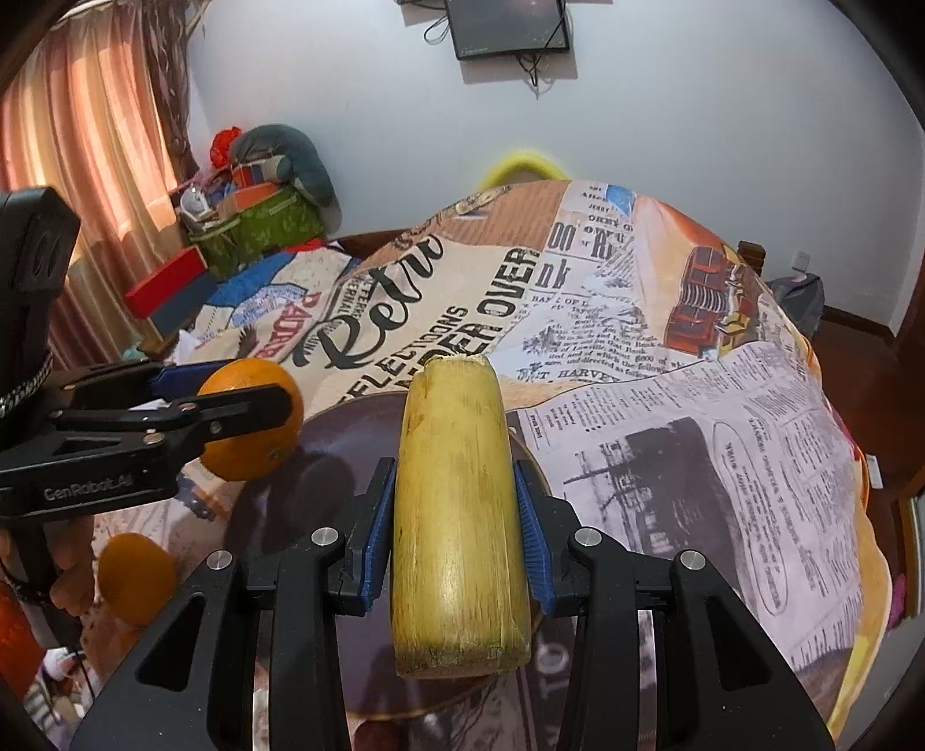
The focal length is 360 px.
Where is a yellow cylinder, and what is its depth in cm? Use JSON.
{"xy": [461, 601], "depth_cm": 7.3}
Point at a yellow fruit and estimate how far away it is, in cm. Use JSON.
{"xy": [242, 457], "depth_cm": 13.4}
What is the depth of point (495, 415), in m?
0.114
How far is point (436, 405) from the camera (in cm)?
11.1
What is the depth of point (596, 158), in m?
1.034
